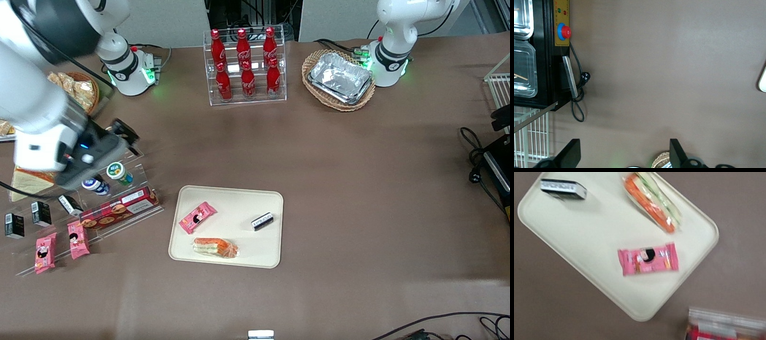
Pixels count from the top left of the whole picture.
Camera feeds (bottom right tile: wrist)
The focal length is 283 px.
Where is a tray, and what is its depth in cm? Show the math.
Pixel: (586, 230)
Edges: (575, 268), (656, 173)
Size in pixels = sqrt((656 - 575)^2 + (268 - 173)^2) = 125 px
True size ≈ 26.8 cm
Depth = focal length * true size / size in pixels = 283 * 26.8 / 125 = 60.7 cm
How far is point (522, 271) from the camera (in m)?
0.627
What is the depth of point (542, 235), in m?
0.618
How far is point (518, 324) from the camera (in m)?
0.638
